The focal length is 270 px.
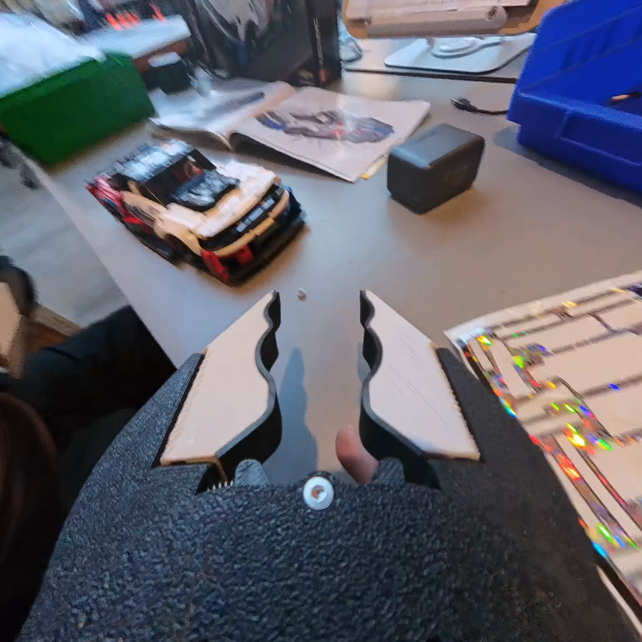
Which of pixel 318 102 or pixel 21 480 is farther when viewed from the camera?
pixel 318 102

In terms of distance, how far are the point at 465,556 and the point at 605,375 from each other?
18.9 cm

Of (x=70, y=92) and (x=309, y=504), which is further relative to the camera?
(x=70, y=92)

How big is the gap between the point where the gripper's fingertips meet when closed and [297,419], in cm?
9.0

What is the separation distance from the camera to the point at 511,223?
0.246 meters

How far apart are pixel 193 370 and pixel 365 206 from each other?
27.4 cm

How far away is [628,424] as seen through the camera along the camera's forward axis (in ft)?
0.481

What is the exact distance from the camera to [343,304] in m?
0.233

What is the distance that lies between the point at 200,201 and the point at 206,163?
7.6 centimetres

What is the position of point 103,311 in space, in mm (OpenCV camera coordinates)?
(-1085, -49, 1344)

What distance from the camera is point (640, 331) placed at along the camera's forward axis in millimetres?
172

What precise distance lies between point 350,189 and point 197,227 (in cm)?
18.2

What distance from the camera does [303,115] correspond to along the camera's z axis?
0.441 m

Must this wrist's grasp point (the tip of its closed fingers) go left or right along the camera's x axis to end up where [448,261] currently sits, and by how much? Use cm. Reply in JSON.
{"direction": "right", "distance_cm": 11.2}

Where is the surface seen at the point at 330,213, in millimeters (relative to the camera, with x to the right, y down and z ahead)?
(11, -122, 306)

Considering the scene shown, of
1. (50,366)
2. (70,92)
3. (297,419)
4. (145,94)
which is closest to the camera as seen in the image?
(297,419)

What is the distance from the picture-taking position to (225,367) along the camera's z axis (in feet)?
0.283

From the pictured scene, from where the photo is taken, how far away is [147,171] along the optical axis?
287mm

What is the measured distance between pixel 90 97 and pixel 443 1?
67.1cm

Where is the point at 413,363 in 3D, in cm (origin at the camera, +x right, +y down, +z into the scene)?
(3.0, 1.4, 8.9)

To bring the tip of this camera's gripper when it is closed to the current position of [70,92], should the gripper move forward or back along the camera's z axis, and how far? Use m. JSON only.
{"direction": "forward", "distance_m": 0.379}

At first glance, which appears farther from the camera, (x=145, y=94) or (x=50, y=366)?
(x=145, y=94)

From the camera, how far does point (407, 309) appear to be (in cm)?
21.7

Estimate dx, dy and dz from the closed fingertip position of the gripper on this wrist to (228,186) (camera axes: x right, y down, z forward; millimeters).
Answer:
(-92, -121, 118)

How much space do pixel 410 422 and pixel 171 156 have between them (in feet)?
1.184

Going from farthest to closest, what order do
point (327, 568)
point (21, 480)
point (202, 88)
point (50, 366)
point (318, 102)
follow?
point (202, 88) > point (318, 102) > point (50, 366) > point (21, 480) > point (327, 568)

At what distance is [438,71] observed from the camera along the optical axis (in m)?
0.465
